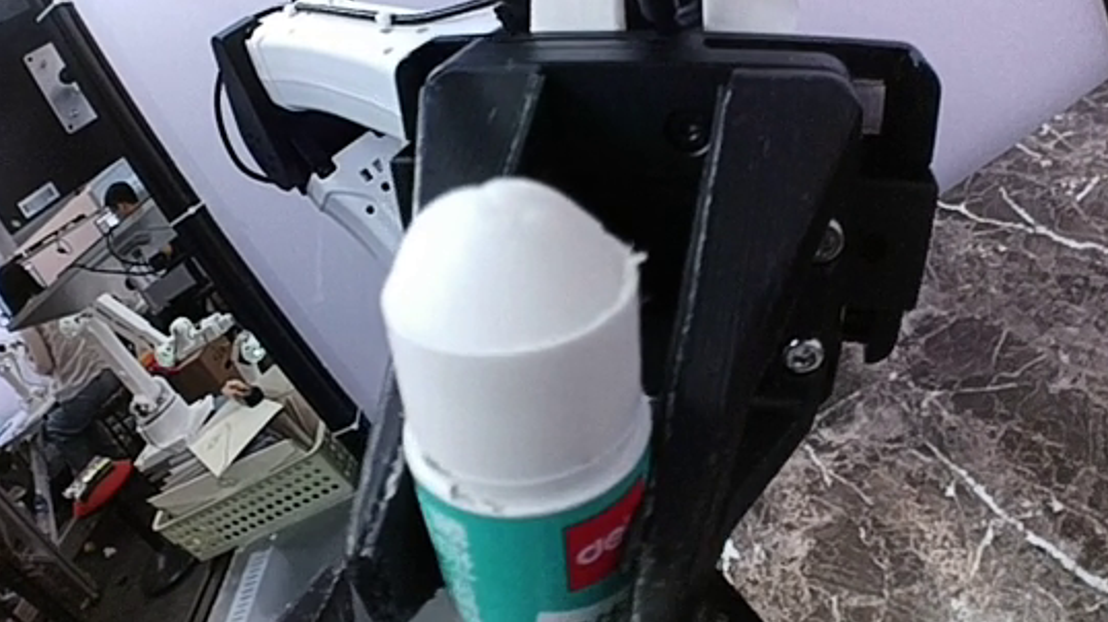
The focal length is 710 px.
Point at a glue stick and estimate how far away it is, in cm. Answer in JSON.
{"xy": [513, 291], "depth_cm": 5.1}
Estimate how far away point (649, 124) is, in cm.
10.9
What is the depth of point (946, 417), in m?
0.405
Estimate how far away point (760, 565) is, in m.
0.400
